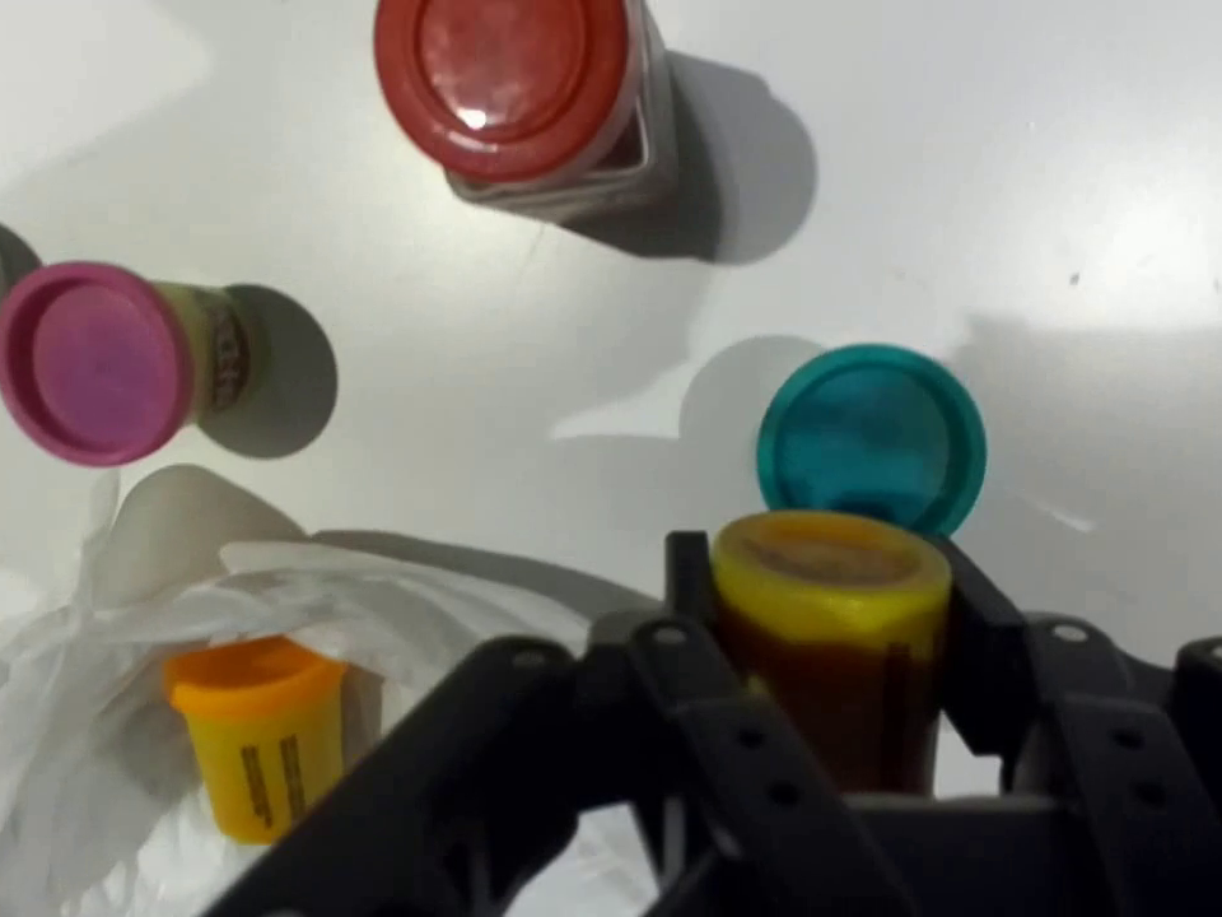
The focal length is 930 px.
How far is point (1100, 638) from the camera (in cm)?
12.7
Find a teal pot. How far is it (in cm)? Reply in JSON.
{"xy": [872, 426], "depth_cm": 21.2}
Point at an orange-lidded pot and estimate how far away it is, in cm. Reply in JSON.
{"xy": [262, 769], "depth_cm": 26.4}
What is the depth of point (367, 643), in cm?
24.9
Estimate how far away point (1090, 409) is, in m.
0.254
